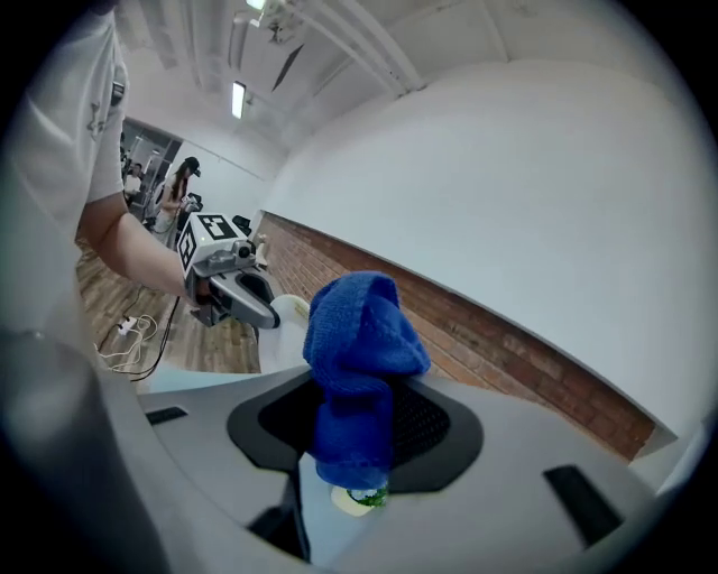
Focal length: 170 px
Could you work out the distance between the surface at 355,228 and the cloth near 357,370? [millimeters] ~845 mm
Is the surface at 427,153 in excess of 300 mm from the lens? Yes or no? yes
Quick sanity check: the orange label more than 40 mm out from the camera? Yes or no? can't see any orange label
